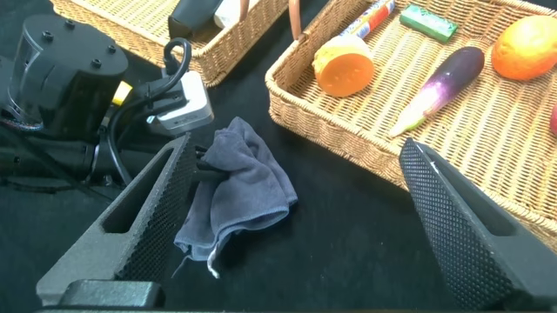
If the towel located at 244,203 were picked up and set down at the vegetable located at 461,68, it would have traveled across the image to the right.
Along the image's vertical axis, the towel located at 244,203 is displaced from the vegetable located at 461,68 in this direction: down.
